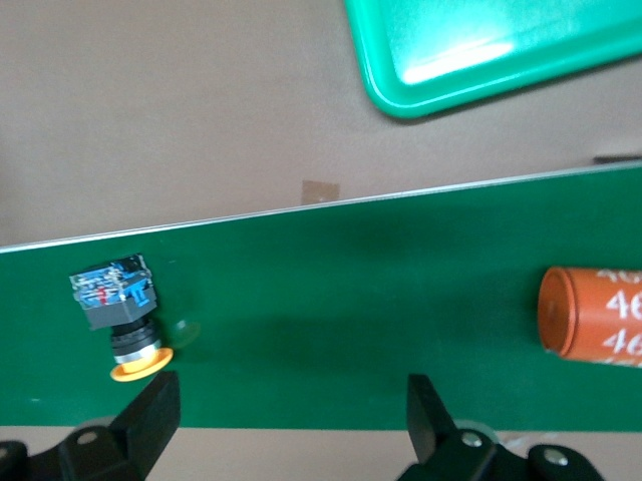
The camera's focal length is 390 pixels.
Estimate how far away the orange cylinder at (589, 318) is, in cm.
18.2
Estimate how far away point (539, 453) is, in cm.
9.7
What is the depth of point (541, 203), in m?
0.20
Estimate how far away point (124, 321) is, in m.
0.24
